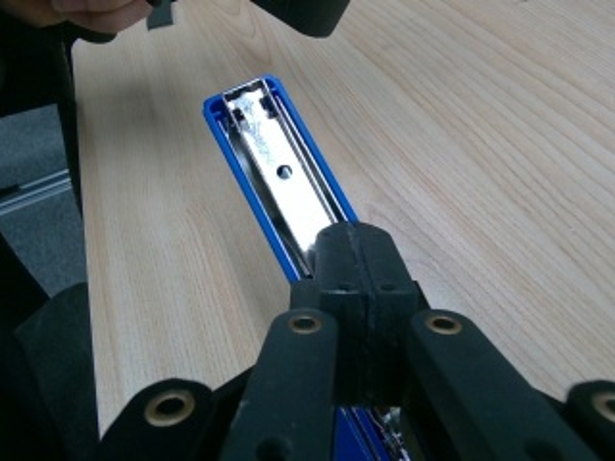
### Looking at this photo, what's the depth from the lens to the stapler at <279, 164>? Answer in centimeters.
Depth: 12.9 cm.

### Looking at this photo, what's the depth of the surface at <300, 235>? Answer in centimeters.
Depth: 12.0 cm.

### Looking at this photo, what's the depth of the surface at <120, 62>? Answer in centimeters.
Depth: 30.2 cm.

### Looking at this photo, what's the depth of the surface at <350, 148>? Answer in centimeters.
Depth: 21.3 cm.

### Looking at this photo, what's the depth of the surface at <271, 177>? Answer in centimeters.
Depth: 12.7 cm.

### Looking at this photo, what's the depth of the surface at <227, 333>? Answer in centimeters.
Depth: 16.1 cm.

